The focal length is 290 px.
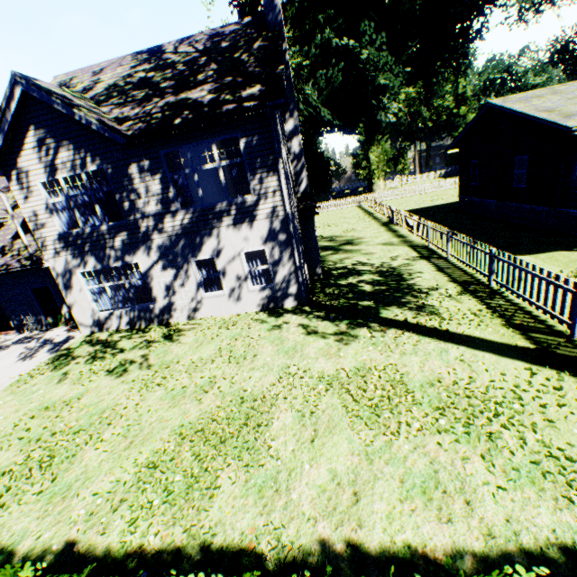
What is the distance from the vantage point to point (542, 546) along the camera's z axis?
3.42m

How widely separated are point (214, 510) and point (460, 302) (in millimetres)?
8698

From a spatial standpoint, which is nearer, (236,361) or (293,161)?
(236,361)

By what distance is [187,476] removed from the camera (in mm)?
5145

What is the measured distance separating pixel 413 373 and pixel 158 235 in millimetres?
9742

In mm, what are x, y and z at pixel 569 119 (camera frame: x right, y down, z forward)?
(11795, -7100, 12117)

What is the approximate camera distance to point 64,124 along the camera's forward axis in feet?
32.2

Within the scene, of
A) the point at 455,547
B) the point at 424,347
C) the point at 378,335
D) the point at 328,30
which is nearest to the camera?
the point at 455,547

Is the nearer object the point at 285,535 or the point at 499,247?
the point at 285,535

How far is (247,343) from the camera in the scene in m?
9.38

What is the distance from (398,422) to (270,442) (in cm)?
246

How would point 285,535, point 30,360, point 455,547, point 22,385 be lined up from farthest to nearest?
1. point 30,360
2. point 22,385
3. point 285,535
4. point 455,547

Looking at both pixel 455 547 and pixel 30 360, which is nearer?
pixel 455 547

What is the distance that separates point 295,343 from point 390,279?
565 cm

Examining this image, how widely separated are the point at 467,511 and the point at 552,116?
16.6 meters

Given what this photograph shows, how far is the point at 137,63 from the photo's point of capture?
41.2ft

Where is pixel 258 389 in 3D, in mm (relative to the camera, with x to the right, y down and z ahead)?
(-745, 2479, 7113)

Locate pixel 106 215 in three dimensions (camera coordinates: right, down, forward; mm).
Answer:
(-7030, -2808, 11164)

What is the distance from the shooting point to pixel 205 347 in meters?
9.63

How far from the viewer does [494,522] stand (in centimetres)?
373

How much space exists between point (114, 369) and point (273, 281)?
6.12m

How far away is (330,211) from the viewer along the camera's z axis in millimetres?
38688

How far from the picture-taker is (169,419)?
6691 millimetres
